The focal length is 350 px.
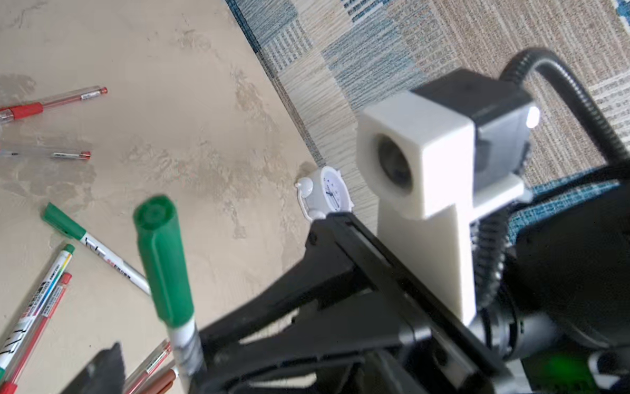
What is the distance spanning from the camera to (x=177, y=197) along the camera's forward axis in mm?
424

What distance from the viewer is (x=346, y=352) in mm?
135

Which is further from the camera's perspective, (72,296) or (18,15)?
(18,15)

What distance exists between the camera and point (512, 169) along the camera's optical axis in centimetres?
13.4

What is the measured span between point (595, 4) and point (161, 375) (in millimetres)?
712

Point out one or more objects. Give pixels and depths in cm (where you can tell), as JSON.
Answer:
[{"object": "cap", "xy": [162, 261]}, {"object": "small white clock", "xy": [323, 198], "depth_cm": 66.8}]

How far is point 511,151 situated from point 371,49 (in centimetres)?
60.7

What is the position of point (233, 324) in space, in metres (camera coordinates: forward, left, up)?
(0.142, 0.034, -0.047)

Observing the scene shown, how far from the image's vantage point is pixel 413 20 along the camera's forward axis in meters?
0.640

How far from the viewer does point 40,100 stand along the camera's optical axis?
314 mm

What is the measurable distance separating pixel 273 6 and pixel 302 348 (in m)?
0.711

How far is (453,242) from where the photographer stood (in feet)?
0.462

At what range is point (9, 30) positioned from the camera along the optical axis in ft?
1.009

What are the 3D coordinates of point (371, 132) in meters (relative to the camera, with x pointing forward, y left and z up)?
(0.132, -0.019, 0.022)

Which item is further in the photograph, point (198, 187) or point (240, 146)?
point (240, 146)

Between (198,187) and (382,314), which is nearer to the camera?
(382,314)

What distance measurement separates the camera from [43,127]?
1.015 ft

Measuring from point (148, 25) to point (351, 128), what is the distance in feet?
1.427
